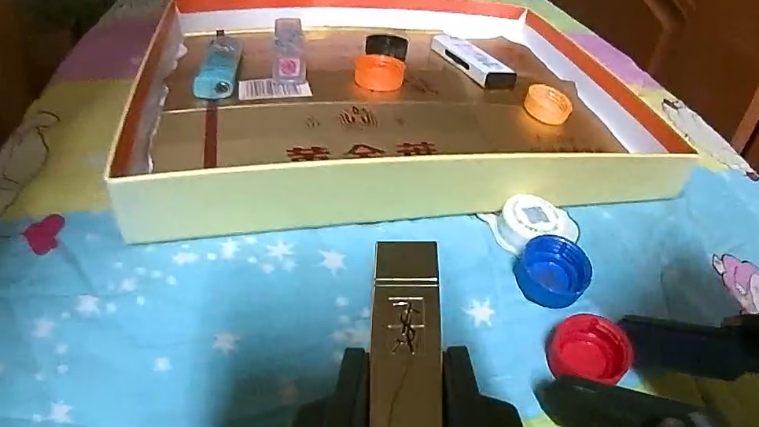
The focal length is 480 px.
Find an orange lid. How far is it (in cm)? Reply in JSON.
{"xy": [376, 71], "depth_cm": 27.1}
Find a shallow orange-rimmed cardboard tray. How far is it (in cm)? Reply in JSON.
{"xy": [210, 200], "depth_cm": 16.8}
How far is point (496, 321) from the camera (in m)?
0.177
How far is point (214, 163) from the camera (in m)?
0.211
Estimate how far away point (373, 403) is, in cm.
10.7
